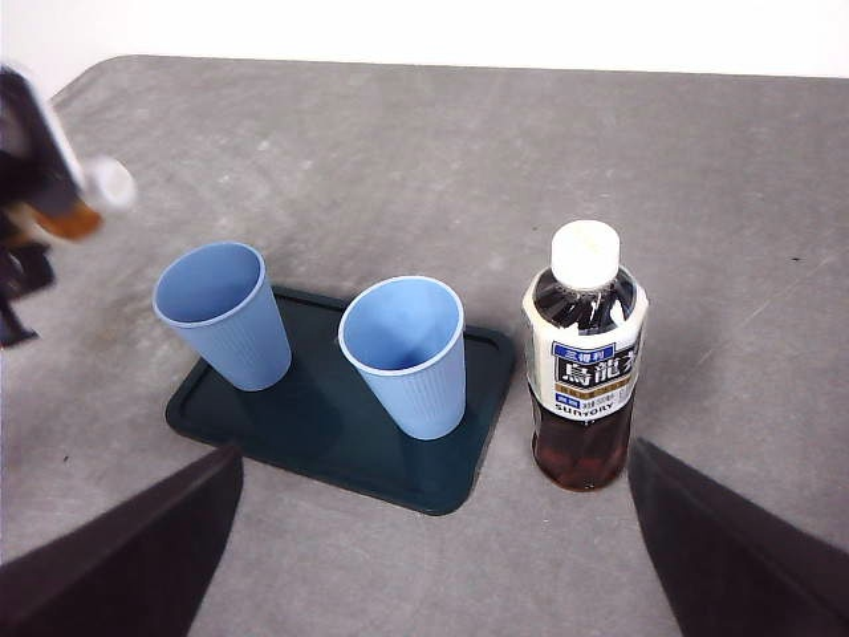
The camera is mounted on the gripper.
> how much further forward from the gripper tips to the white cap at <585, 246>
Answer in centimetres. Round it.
Approx. 16 centimetres.
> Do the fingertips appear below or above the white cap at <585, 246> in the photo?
In the photo, the fingertips are below the white cap at <585, 246>.
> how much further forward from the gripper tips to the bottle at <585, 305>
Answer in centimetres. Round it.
Approx. 16 centimetres.
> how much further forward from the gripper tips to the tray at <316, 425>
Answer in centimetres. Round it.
Approx. 30 centimetres.
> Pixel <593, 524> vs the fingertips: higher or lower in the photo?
Pixel <593, 524> is lower in the photo.
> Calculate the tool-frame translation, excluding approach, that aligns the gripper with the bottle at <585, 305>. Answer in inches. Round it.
You'd move 3 inches to the right and 1 inch down.
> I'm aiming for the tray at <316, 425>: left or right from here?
Confirmed: left.
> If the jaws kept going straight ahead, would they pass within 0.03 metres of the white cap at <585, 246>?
No
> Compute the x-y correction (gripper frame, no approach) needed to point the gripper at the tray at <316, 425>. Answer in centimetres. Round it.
In the tool frame, pointing the fingers straight at the tray at <316, 425> calls for a shift of 9 centimetres to the left and 18 centimetres down.
